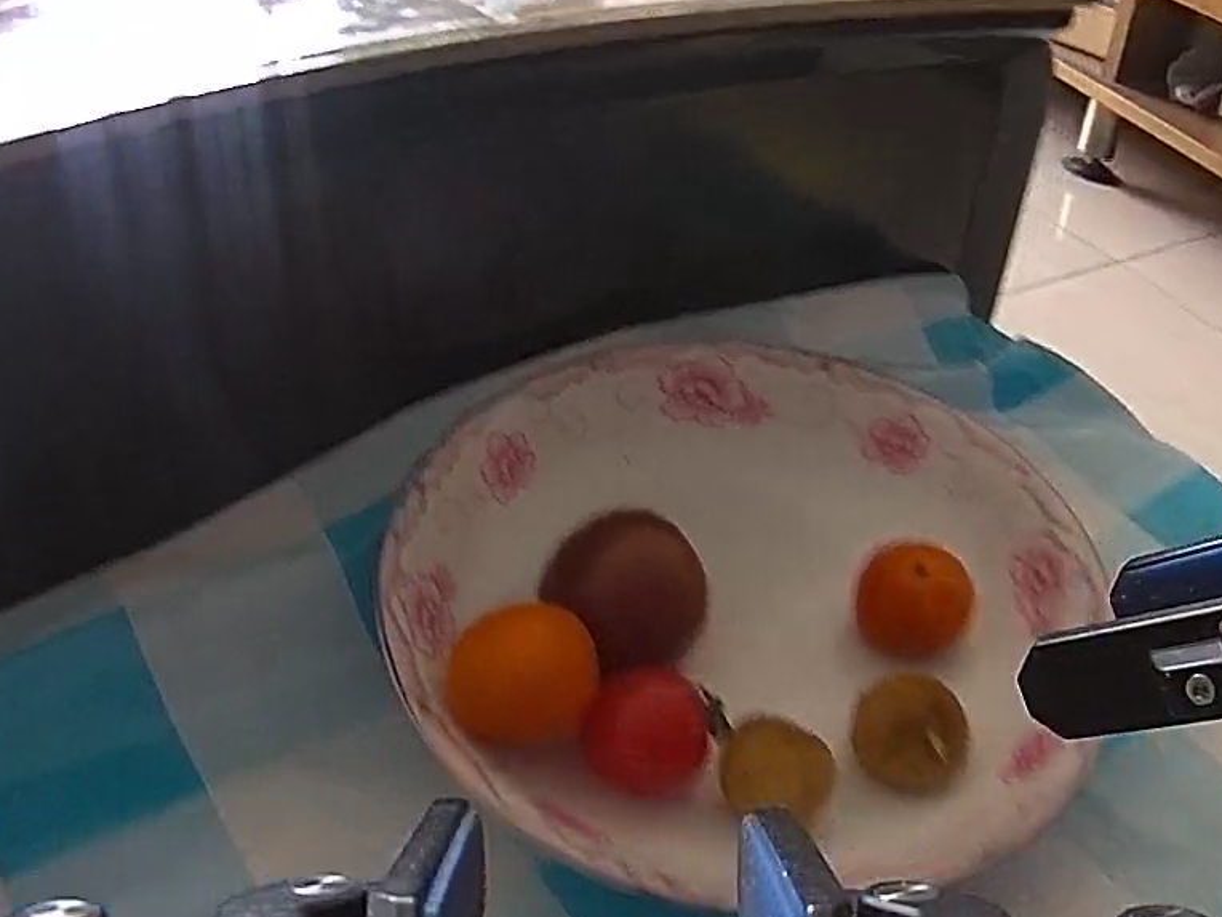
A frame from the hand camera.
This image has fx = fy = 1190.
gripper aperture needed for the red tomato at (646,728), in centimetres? Roughly 2.8 centimetres.
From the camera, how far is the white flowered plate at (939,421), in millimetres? I'd estimate 333 millimetres.
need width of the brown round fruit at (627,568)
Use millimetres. Maybe 38 millimetres.
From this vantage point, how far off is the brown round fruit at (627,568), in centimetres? Somewhere near 27.1 centimetres.
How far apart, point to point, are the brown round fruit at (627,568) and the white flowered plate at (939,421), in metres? I'd say 0.118 metres.
